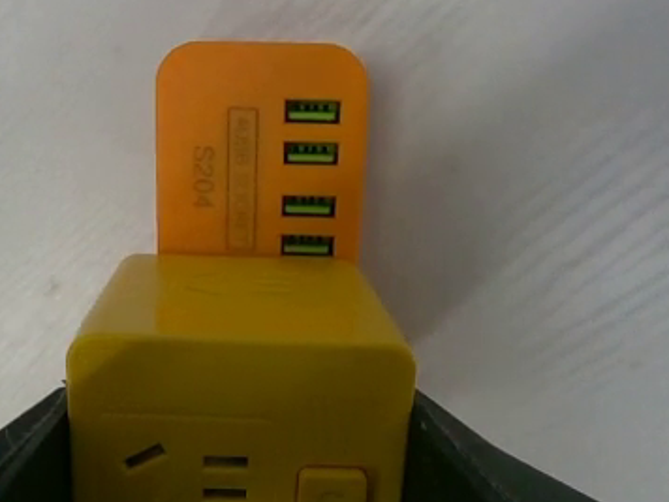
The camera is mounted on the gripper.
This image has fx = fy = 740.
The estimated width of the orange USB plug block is 5 cm.
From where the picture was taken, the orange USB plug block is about 17 cm away.
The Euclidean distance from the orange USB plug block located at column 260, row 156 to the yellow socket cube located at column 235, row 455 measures 7 cm.
